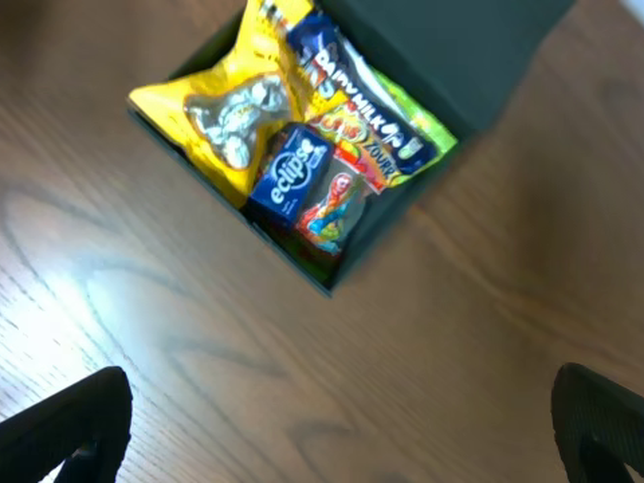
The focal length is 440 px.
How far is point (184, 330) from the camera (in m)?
0.379
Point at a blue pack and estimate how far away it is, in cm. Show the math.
Location: (302, 149)
Edges: (269, 162), (313, 185)
Span in the image = √((313 − 269)² + (185 − 162)²) = 50 px
Physical span ≈ 3.9 cm
Distance = focal length × physical span / span in the image = 440 × 3.9 / 50 = 34.3 cm
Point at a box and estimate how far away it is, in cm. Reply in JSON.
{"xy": [451, 47], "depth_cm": 36.4}
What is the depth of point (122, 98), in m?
0.376
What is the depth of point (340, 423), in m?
0.398
